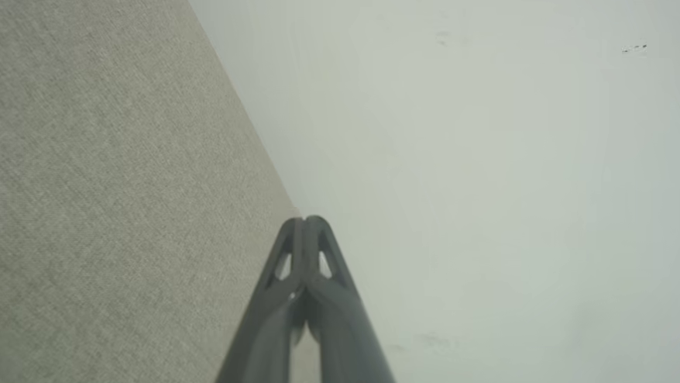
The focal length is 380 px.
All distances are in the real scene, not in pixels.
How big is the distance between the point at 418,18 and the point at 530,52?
0.581 ft

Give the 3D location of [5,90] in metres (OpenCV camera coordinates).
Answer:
(-0.146, -0.044, 0.156)

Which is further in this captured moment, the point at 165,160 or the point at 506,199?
the point at 506,199

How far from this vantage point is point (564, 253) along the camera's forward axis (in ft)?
2.644

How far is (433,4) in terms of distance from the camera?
535 mm

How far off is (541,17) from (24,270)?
2.089 ft

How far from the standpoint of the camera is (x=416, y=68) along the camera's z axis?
585 mm

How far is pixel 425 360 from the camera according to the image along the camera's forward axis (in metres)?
1.040

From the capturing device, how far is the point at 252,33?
55.3 centimetres

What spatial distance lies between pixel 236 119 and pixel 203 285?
0.658 ft

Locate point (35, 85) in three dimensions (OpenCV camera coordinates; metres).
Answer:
(-0.144, -0.050, 0.170)

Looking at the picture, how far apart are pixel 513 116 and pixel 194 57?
507mm

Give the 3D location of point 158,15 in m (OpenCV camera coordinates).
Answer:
(-0.145, -0.140, 0.297)

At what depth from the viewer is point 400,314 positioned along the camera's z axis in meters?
0.924

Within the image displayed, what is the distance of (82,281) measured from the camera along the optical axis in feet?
0.555

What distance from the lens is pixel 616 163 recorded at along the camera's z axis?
678 mm

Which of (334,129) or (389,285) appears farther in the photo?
(389,285)

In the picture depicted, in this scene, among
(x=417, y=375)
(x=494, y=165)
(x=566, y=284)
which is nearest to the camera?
(x=494, y=165)

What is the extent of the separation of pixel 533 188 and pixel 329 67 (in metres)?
0.433

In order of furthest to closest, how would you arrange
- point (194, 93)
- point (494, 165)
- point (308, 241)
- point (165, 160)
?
point (494, 165) > point (194, 93) > point (165, 160) > point (308, 241)

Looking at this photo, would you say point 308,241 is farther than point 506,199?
No

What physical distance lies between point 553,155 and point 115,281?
69.4cm

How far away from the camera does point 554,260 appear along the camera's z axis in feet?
2.690
